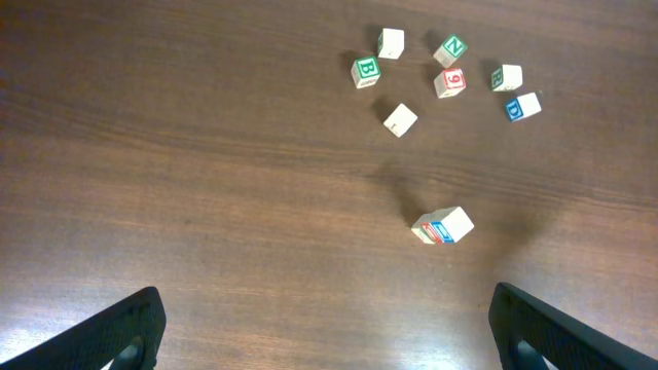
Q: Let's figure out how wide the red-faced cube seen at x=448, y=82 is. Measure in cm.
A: 4.1 centimeters
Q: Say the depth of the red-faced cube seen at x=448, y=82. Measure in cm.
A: 47.5 centimeters
